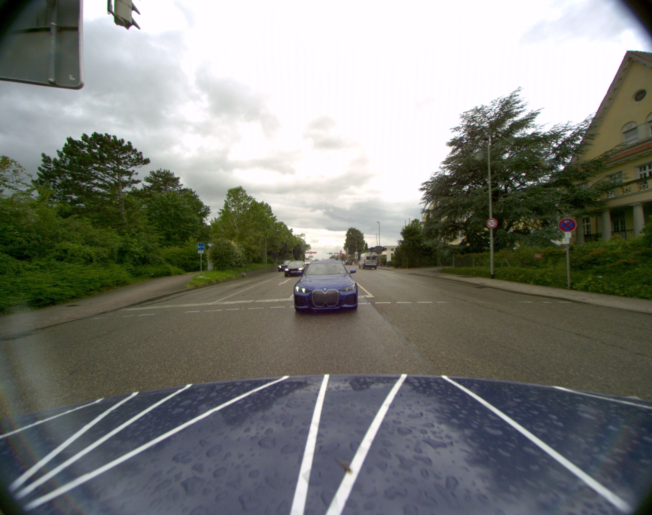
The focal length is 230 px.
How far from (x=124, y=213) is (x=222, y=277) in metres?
14.4

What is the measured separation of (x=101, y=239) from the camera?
13.9 metres

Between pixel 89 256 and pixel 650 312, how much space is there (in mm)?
23138

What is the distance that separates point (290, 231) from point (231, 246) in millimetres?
37752

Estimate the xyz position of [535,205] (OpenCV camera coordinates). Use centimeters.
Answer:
(1459, -378, 1602)

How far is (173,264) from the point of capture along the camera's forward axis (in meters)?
31.5

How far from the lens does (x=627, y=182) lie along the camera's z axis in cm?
1803

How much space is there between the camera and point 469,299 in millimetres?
9084

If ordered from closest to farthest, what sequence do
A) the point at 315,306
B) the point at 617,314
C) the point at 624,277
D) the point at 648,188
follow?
the point at 315,306
the point at 617,314
the point at 624,277
the point at 648,188

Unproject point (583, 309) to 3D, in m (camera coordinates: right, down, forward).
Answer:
(8.08, 1.57, 7.22)

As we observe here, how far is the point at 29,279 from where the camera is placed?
866cm

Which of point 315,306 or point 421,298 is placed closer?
point 315,306

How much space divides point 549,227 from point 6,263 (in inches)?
1148

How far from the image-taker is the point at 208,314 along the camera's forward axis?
7.36 meters

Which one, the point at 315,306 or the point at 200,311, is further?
the point at 200,311

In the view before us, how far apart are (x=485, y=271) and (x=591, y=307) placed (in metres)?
7.68

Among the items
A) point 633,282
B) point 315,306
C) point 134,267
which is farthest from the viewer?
point 134,267

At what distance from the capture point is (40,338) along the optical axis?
5.75 metres

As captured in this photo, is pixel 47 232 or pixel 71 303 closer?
pixel 71 303

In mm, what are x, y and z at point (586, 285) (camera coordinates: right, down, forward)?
(10409, 1015, 9179)

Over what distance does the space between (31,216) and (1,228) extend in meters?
2.26

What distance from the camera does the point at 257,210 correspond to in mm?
30651

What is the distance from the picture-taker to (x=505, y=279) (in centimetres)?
1313
